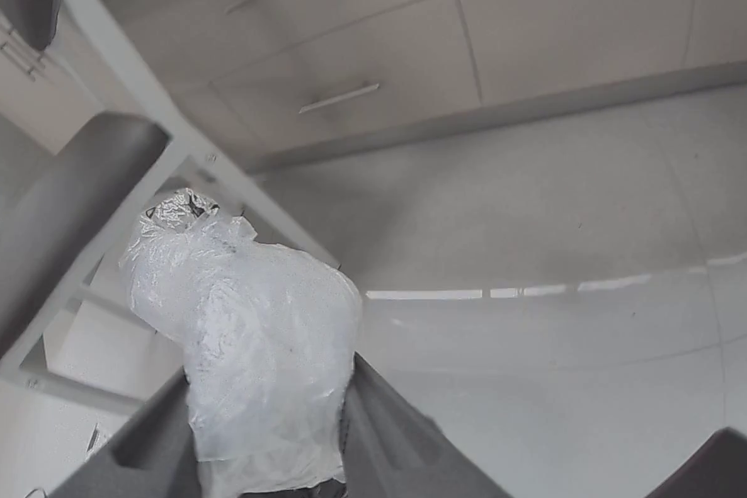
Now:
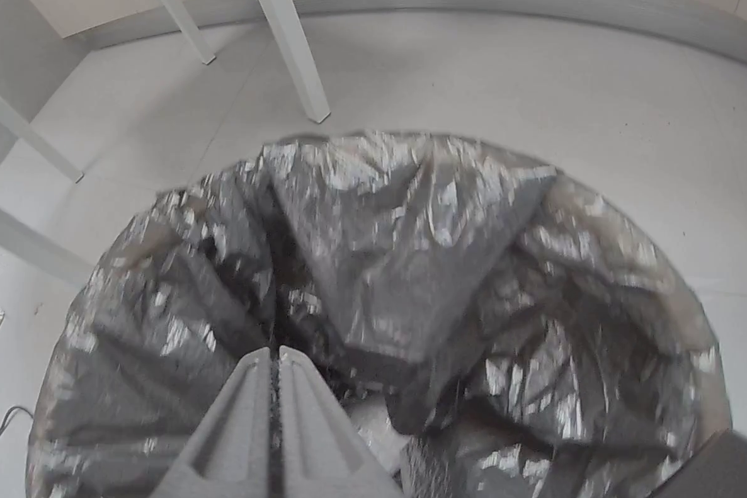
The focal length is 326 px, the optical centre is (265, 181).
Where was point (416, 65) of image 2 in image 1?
[399, 209]
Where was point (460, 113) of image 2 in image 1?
[436, 252]
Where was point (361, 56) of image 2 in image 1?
[356, 205]
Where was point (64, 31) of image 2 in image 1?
hidden
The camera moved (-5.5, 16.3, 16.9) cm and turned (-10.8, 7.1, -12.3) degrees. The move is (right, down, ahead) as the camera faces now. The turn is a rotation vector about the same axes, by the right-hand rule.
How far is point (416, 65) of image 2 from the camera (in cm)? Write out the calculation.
Same point in image 1: (399, 209)
Lens distortion: too large to triangulate
Estimated depth: about 46.2 cm
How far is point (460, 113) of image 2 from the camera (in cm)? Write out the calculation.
Same point in image 1: (436, 252)
Lens distortion: too large to triangulate
Estimated depth: about 38.8 cm
